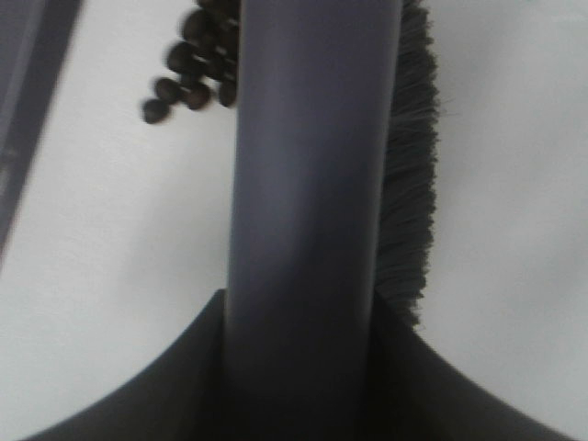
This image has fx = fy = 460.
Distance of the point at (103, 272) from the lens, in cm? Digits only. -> 17.2
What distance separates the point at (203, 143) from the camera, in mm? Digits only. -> 163
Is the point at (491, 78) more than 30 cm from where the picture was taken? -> No
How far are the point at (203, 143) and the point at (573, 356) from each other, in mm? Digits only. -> 171
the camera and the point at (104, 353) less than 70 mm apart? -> No
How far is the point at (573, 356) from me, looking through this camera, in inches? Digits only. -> 7.5
